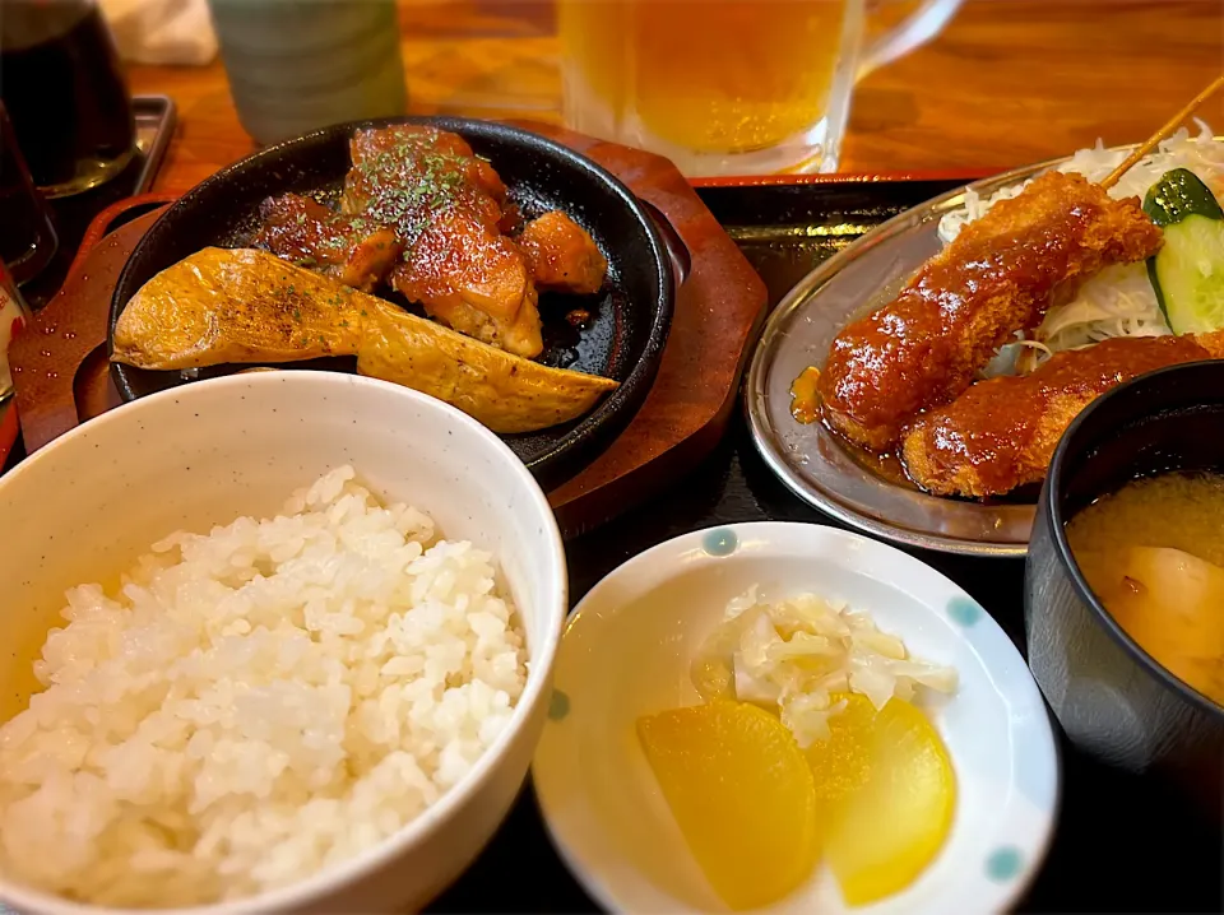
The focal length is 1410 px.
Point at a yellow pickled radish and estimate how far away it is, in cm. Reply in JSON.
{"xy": [881, 795], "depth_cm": 28.8}
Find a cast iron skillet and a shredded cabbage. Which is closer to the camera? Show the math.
Cast iron skillet: pixel (533, 190), depth ~ 42.2 cm
Shredded cabbage: pixel (806, 662), depth ~ 30.4 cm
Comparison: 30.4 < 42.2
Answer: shredded cabbage
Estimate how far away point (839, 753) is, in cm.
29.3
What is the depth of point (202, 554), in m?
0.297
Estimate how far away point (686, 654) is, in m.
0.317
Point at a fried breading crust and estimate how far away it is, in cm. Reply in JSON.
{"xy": [976, 302], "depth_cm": 36.1}
